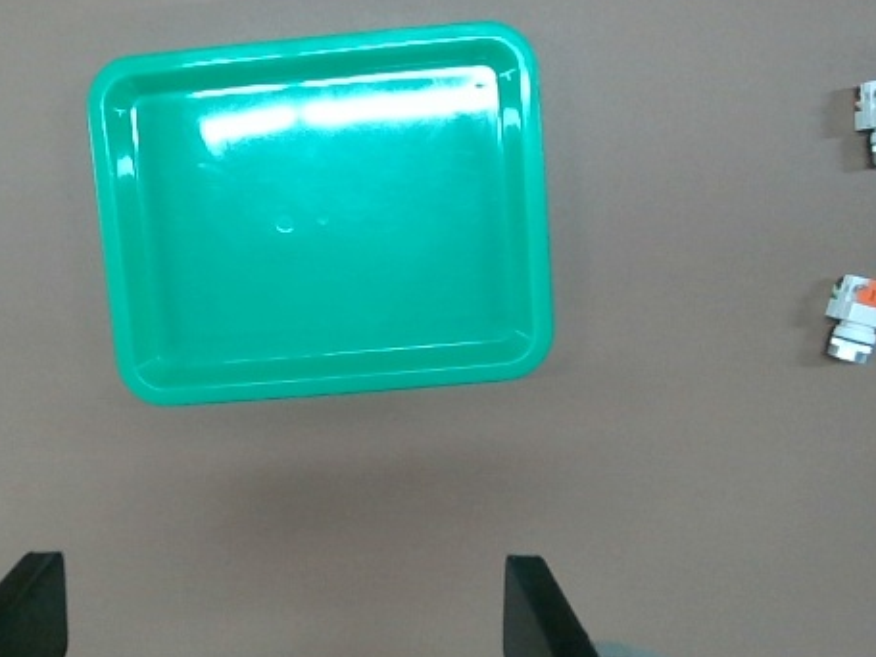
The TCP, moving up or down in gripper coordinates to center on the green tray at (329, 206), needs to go 9.1 cm up.
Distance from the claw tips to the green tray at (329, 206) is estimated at 43.5 cm.
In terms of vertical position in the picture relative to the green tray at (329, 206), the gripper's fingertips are further down.
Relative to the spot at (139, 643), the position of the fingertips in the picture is higher.
